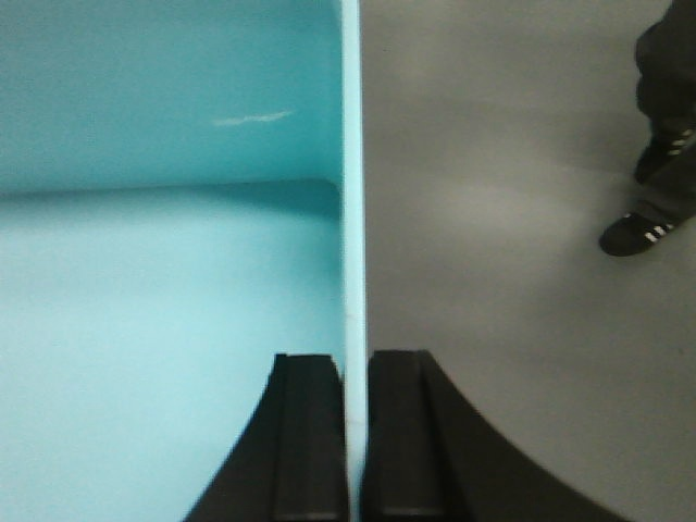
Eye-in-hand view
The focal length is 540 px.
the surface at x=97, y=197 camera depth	0.24 m.
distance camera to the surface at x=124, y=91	0.22 m.
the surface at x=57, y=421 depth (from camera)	0.21 m.
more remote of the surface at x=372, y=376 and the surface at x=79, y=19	The surface at x=79, y=19.
